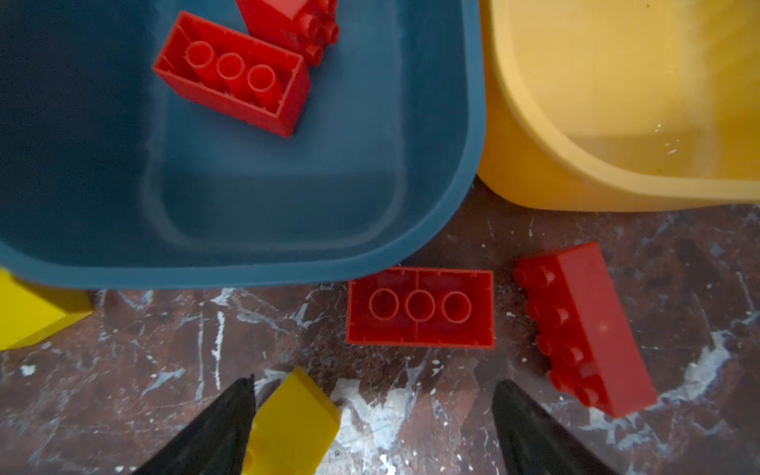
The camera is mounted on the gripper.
Question: Give me the side offset to the small yellow brick, measured from the fingertips. Don't use digits.
Answer: Left three centimetres.

